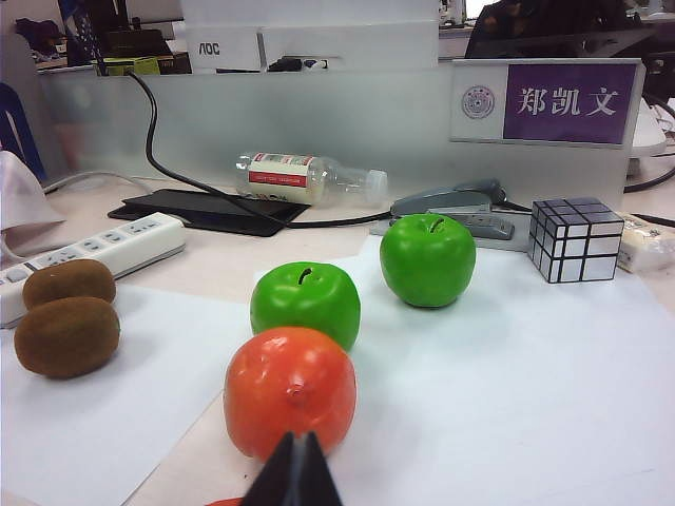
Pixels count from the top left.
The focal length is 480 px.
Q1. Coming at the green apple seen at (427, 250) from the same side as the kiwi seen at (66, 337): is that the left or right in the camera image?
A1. Left.

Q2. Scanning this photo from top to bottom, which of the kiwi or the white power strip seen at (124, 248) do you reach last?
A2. The kiwi.

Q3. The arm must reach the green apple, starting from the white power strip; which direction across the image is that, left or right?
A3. Right.

